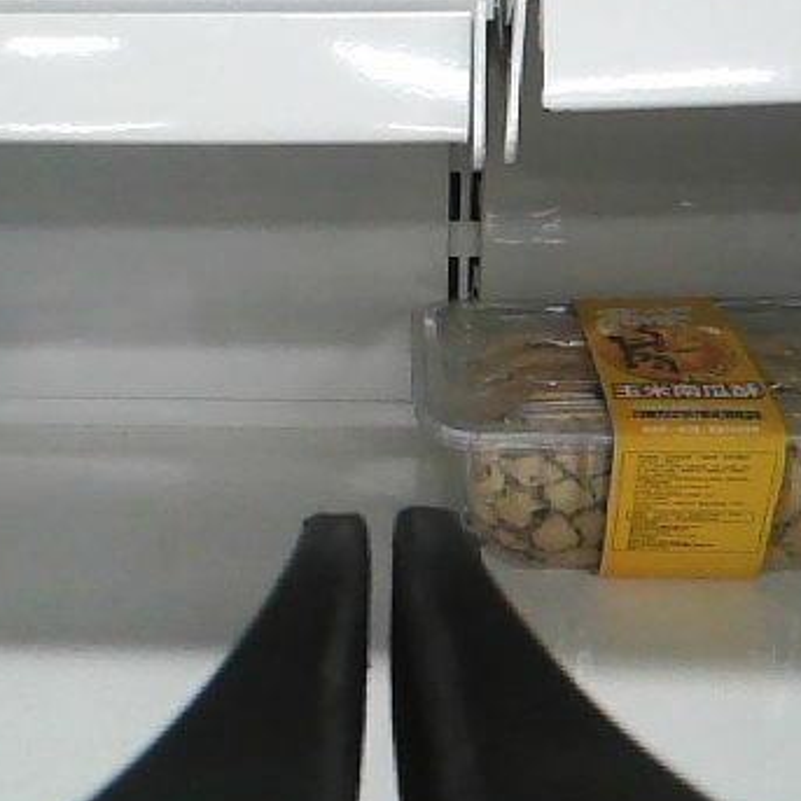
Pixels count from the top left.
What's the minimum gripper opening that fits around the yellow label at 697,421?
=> Looks like 7.1 cm.
